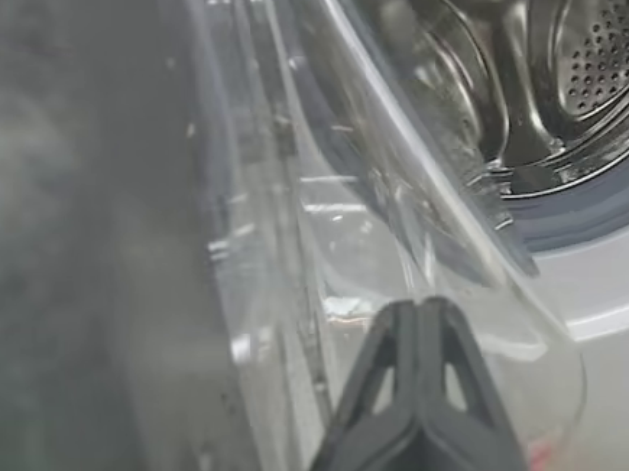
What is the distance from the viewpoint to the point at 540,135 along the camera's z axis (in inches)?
34.64

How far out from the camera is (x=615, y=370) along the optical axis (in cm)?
55.8

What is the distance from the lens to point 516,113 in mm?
877

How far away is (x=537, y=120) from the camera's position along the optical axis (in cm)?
86.8

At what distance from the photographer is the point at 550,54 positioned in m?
0.839

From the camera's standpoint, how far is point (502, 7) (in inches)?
32.43
